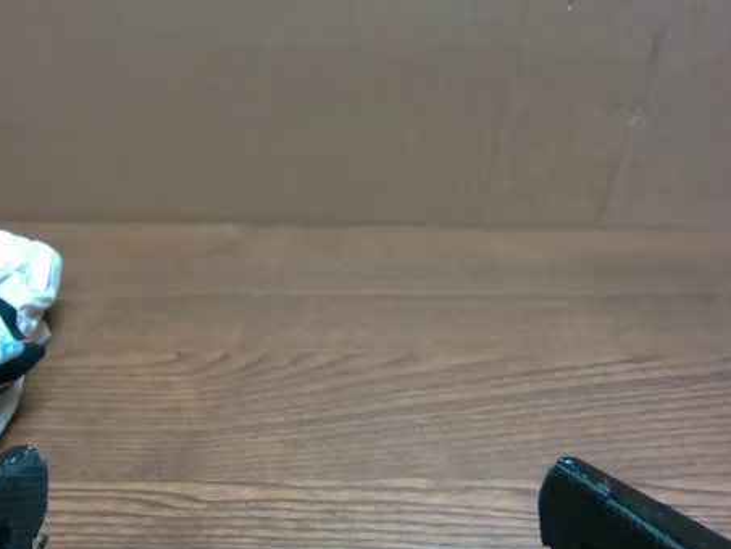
**Question:** Test item: indicate whether the white cloth seen at column 15, row 264 is located left or right of the gripper. Reply in plain English.
**Answer:** Left, judging by the image.

**Question:** how far in front of the tool tip is the white cloth seen at column 15, row 264, along the approach
Measure in cm. Reply in plain English.
**Answer:** I'd say 28.5 cm.

